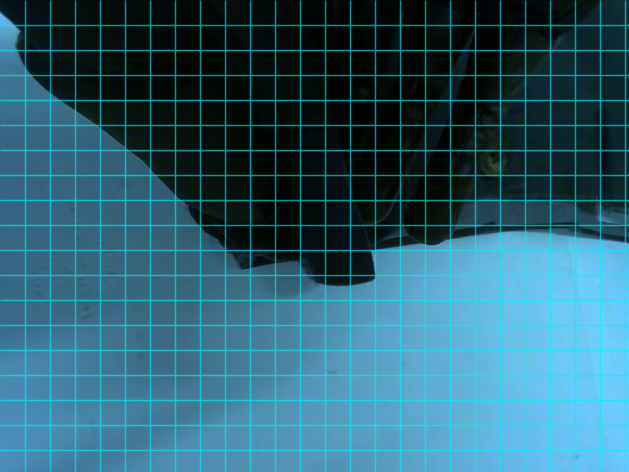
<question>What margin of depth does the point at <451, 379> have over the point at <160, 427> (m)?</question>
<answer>0.055 metres</answer>
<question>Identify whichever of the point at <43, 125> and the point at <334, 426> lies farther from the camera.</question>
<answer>The point at <334, 426></answer>
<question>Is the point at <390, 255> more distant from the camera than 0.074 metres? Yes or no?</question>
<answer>Yes</answer>
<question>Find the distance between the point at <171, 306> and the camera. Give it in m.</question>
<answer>0.117 metres</answer>
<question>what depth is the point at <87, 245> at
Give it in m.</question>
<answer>0.109 metres</answer>
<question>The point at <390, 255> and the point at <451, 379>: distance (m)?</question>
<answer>0.062 metres</answer>
